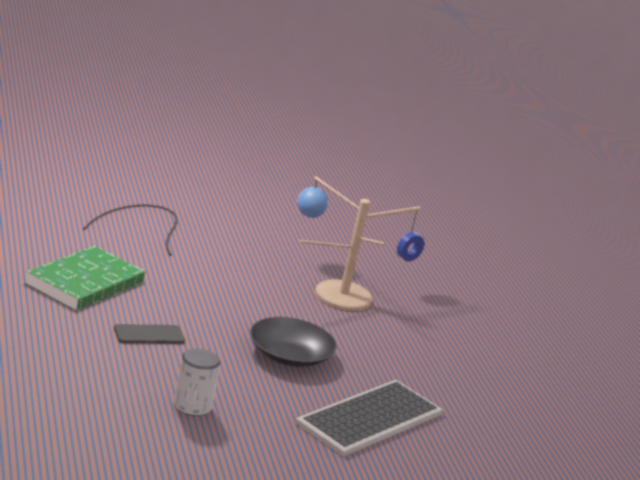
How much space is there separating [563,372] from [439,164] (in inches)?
46.06

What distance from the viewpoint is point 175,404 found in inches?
109.12

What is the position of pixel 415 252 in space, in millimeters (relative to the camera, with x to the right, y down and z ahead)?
(223, 29, 3395)

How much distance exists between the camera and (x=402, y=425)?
2.857m

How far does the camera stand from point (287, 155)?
13.399ft

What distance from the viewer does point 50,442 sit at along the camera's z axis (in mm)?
2592

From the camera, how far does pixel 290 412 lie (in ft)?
9.334

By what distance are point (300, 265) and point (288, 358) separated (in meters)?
0.465

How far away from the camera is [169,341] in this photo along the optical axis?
2.990 m

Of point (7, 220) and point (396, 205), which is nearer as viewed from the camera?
point (7, 220)

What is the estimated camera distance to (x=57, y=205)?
3.489 meters

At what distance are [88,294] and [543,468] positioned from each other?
1.003 meters

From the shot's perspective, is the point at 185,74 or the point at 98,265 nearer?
the point at 98,265

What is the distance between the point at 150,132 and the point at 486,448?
5.186 ft

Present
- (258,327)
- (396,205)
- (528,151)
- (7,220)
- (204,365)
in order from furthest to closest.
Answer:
(528,151) → (396,205) → (7,220) → (258,327) → (204,365)

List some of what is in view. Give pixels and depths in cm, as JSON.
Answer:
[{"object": "phone", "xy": [149, 334], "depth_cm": 299.6}, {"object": "ball", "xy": [312, 202], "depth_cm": 336.3}]

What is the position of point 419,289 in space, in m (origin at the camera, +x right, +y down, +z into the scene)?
(0.237, 0.118, 3.466)

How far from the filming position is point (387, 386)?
2.979 m
